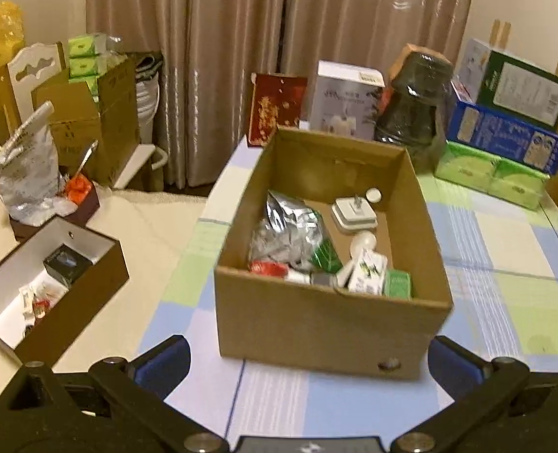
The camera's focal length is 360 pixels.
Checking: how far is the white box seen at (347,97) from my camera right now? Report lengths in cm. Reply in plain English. Relative to the camera, the white box seen at (347,97) sits at a depth of 67.9 cm.
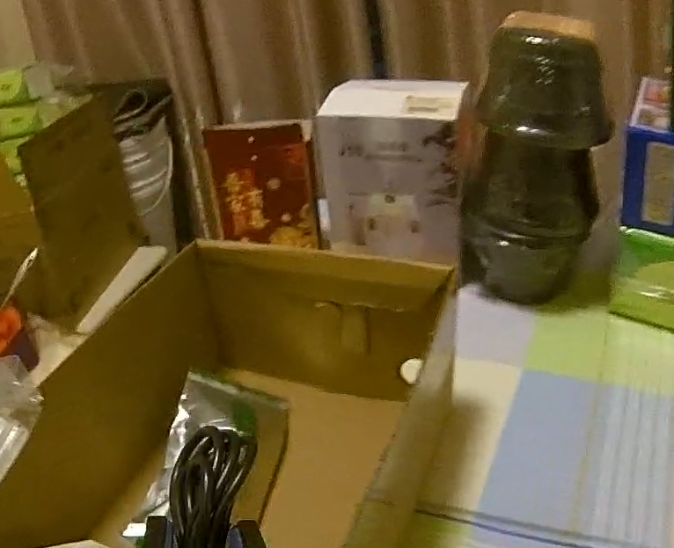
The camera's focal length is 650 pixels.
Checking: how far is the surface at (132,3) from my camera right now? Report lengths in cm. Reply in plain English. Relative to the camera, the surface at (132,3) sits at a depth of 167.0 cm.
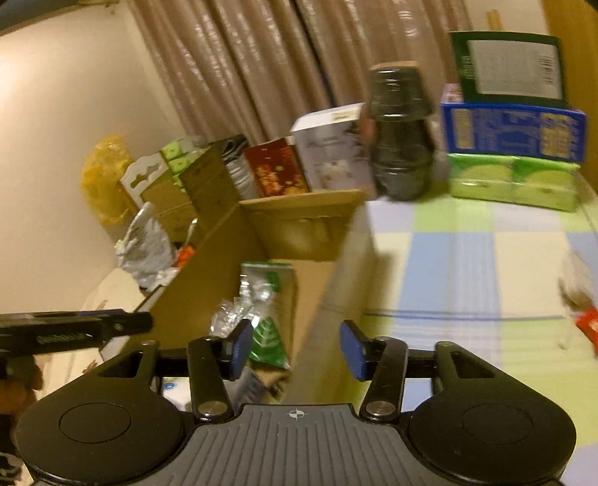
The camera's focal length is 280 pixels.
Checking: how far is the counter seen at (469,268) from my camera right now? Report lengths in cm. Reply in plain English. Relative to the camera, the counter seen at (469,268) sits at a depth of 36.3 cm.
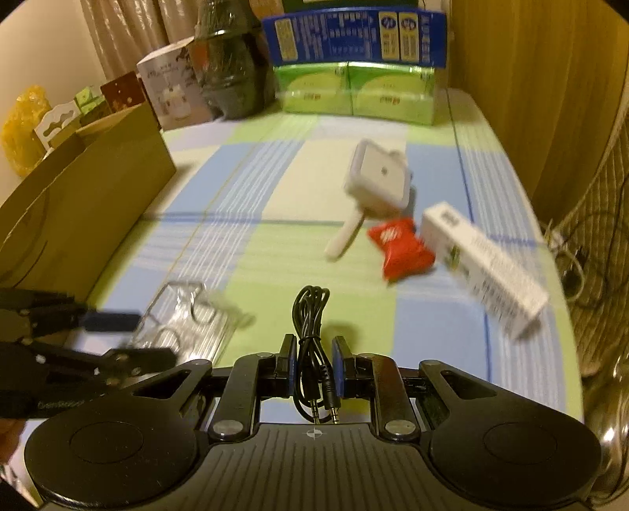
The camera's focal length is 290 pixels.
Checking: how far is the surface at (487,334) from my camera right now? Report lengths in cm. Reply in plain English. Relative to the camera, the surface at (487,334) sits at a depth of 19.4 cm.
